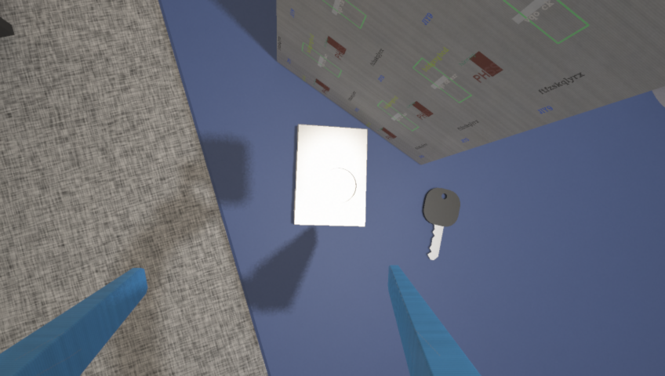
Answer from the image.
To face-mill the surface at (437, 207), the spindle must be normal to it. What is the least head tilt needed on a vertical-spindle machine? 0°
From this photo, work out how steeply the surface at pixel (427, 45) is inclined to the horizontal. 90°
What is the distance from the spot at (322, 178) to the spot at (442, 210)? 85 mm
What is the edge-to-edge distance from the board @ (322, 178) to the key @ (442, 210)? 42 mm
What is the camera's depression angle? 80°
